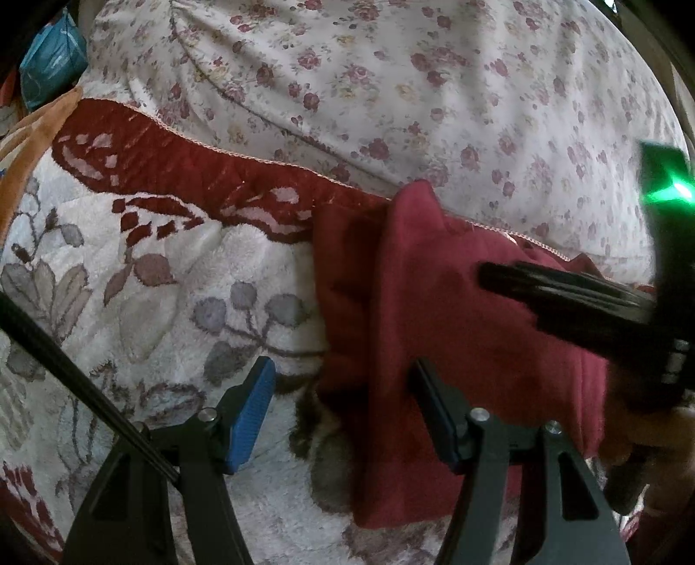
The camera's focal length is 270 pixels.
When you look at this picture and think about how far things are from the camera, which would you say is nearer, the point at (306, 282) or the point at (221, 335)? the point at (221, 335)
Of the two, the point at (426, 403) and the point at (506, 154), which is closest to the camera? the point at (426, 403)
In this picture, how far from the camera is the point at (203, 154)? about 0.259 meters
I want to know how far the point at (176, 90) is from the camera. about 0.224 meters
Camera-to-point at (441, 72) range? about 0.220 meters
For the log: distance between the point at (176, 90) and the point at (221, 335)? about 0.338 meters
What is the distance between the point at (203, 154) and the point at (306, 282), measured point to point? about 0.226 meters
